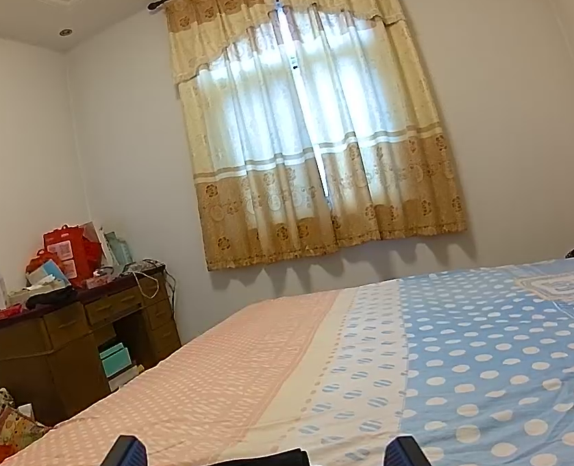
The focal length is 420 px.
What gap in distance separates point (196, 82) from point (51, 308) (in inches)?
64.94

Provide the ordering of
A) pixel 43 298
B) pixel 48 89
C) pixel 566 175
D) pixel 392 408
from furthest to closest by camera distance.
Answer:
pixel 48 89 > pixel 566 175 > pixel 43 298 > pixel 392 408

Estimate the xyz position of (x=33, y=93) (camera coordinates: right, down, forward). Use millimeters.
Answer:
(-1741, -1104, 2510)

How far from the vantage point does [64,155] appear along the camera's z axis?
8.833 feet

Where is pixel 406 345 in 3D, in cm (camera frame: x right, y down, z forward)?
(24.3, 21.8, 80.5)

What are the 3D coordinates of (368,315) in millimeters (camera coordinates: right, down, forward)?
(219, 217, 1104)

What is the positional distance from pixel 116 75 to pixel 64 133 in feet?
1.85

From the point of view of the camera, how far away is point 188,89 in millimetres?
2582

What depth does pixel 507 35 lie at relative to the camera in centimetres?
207.2

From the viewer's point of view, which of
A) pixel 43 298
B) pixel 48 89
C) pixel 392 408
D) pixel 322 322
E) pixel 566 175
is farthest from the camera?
pixel 48 89

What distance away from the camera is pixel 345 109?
7.669ft

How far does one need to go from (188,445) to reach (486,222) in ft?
6.84

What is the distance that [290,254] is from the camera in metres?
2.44

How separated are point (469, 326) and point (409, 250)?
4.889ft

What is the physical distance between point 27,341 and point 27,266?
69.0 centimetres

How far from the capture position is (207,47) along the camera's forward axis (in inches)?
100.07

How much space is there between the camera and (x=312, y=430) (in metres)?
0.53

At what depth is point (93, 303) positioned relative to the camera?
1.99m

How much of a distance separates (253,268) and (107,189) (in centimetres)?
121.2

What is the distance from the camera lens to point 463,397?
0.53 metres

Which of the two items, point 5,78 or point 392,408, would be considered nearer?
point 392,408

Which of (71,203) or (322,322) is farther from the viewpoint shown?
(71,203)

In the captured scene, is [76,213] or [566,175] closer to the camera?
[566,175]
